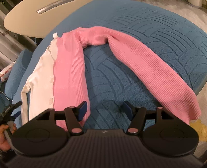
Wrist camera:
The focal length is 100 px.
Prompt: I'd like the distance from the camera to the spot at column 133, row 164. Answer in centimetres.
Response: 3.2 centimetres, roughly.

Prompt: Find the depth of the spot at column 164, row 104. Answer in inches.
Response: Maybe 4.5 inches.

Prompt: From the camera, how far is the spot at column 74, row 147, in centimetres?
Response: 4.3 centimetres.

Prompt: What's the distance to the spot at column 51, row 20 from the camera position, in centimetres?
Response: The depth is 74.8 centimetres.

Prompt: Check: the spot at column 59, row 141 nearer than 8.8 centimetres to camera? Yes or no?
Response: Yes

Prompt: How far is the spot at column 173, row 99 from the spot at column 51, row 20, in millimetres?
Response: About 1185 millimetres.

